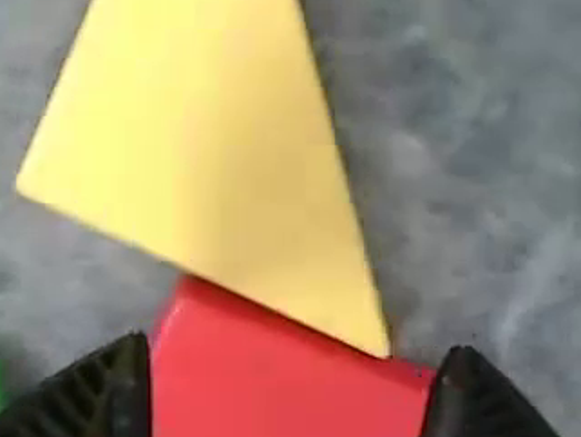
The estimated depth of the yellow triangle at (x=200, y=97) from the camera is 12.7 centimetres.
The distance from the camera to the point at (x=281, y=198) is 13.6 centimetres.
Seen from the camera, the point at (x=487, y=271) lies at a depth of 15.5 centimetres.
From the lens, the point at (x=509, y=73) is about 13.8 centimetres away.
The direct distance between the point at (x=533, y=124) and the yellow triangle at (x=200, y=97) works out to 5.6 centimetres.
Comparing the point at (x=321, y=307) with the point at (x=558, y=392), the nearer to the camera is the point at (x=321, y=307).
